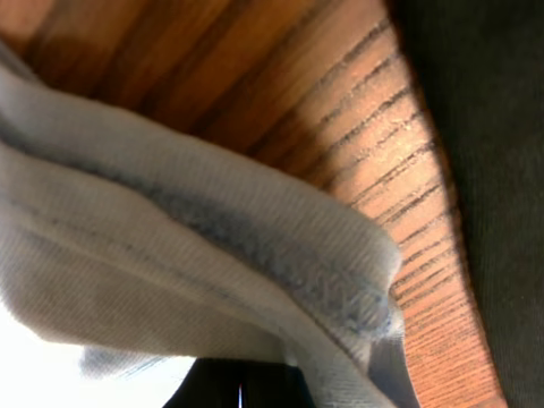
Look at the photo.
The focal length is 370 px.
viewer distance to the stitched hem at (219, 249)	7.2 centimetres.
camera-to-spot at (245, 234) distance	7.1 centimetres.
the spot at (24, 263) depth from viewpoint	7.1 centimetres.
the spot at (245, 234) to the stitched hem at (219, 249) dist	0.6 centimetres.
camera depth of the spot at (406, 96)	6.3 centimetres.
